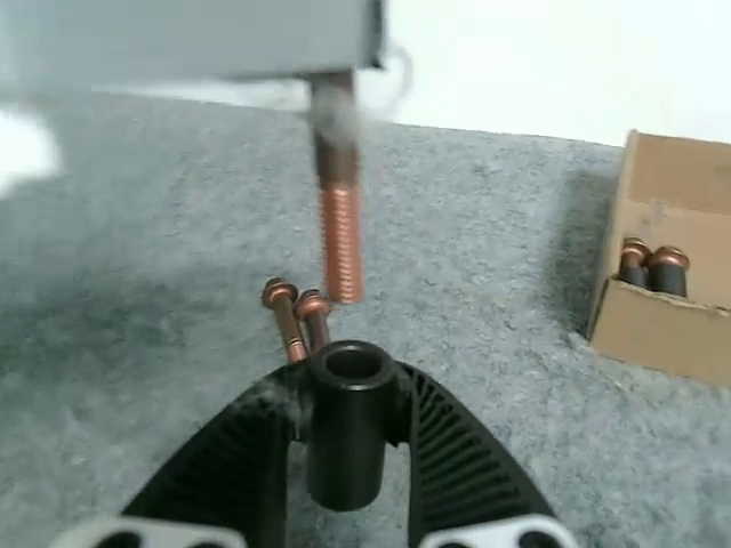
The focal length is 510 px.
Please report the distance between the lens and pixel [460, 437]. In cm, please.

9.8

From where the camera stands, is pixel [503, 465] or pixel [258, 354] closer?

pixel [503, 465]

How far is pixel [340, 502] from where the picture was taken? In cm, please.

11.9

Which one is less deep in the scene, pixel [230, 41] or pixel [478, 34]?

pixel [230, 41]

Please report the distance between the lens and pixel [476, 473]. In cm, please.

8.9

Length of the straight line joining pixel [476, 473] and pixel [340, 502]? In cm, please.

4.3

